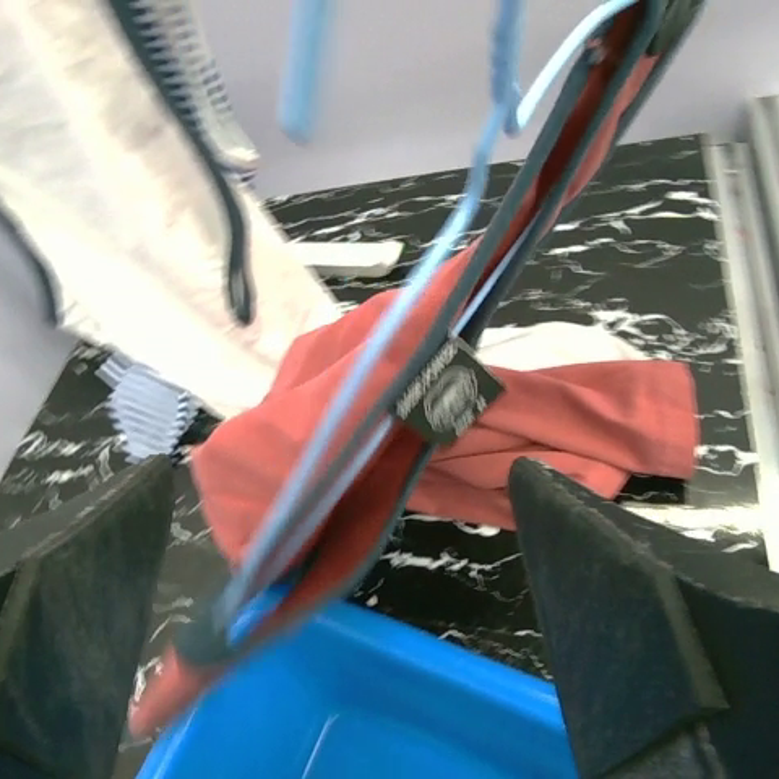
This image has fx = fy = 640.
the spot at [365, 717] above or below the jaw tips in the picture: below
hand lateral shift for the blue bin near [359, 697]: 4 millimetres right
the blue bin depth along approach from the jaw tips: 32 millimetres
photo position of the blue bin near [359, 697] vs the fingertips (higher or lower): lower
